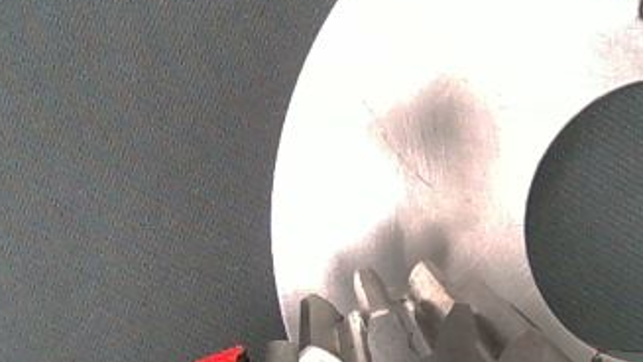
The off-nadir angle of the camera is 5 deg.
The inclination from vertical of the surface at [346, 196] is 88 deg.
